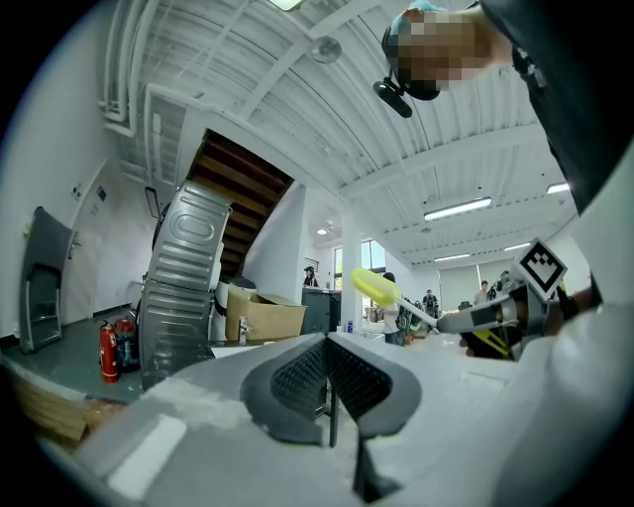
camera depth of the surface at [315, 303] (feet):
6
dist the brush at [373, 286] to the surface at [417, 165] (feet):
6
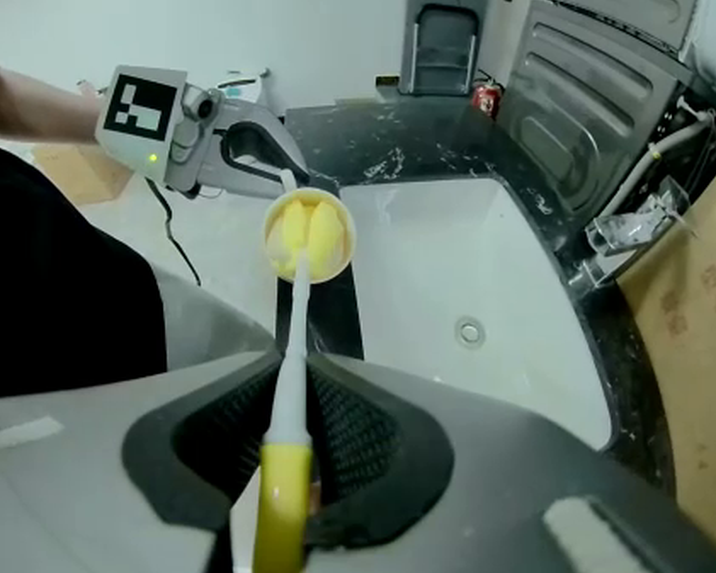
camera depth of the surface at [109, 21] (feet):
2
dist the white sink at [497, 254] to the surface at [133, 67] (feet):
2
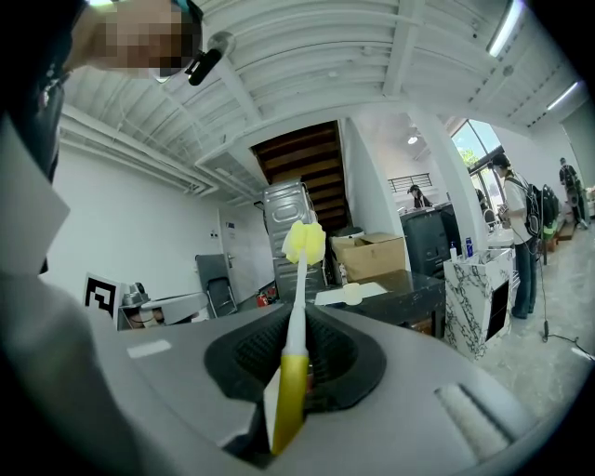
camera depth of the surface at [255, 245] (feet):
13
dist the cup at [352, 294] to the surface at [255, 245] (feet):
12
